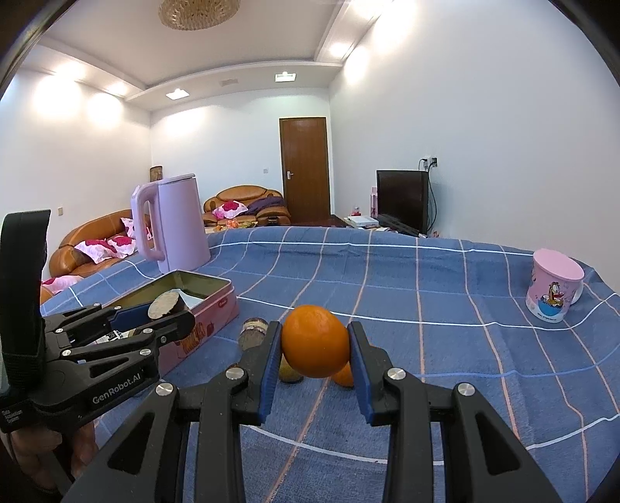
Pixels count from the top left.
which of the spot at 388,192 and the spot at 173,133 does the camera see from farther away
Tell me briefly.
The spot at 173,133 is deeper.
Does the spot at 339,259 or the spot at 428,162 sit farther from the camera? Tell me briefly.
Looks like the spot at 428,162.
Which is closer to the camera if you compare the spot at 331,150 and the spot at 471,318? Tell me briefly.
The spot at 471,318 is nearer the lens.
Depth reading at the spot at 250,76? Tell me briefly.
Maybe 2.91 m.
